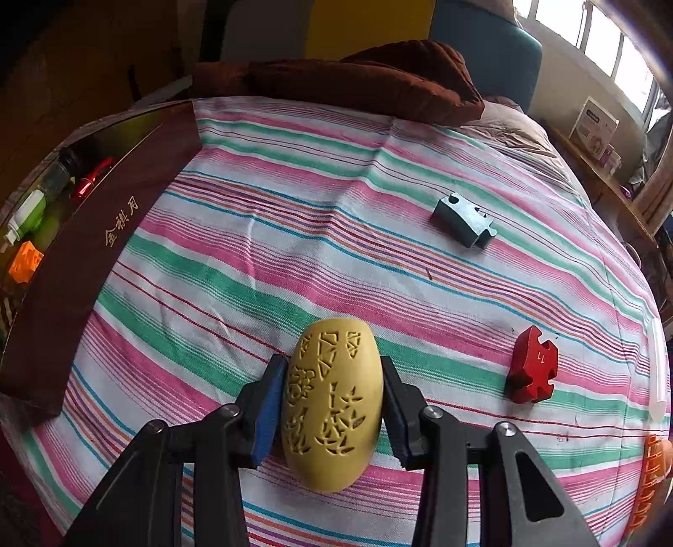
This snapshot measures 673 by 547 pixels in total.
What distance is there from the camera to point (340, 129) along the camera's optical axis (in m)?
0.242

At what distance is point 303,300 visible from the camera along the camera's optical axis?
137 mm

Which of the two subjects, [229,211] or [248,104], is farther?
[248,104]

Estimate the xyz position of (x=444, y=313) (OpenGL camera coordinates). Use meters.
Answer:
(0.067, -0.011, -0.141)

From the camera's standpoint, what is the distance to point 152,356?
10.9cm

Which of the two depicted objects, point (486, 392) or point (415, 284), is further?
point (415, 284)

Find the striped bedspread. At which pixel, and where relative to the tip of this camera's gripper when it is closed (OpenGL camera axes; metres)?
[295, 253], offset (-0.022, 0.061, -0.023)

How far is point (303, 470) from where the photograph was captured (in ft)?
0.257

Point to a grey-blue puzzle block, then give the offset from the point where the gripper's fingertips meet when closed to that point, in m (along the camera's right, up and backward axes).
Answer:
(465, 219), offset (0.098, 0.091, -0.038)

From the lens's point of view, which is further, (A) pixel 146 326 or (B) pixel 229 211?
(B) pixel 229 211

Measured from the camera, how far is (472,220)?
0.167 metres

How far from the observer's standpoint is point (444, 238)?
173 millimetres

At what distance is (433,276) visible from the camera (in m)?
0.155

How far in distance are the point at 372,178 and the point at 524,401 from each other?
0.643ft

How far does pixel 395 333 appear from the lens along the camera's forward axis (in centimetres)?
13.3

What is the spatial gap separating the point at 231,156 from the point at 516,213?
0.282 m

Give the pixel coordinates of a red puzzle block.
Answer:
(532, 366)

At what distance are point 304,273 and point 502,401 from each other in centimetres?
13.8

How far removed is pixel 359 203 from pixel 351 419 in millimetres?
146

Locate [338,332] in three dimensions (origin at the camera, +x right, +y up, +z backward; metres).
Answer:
(0.003, -0.016, -0.105)
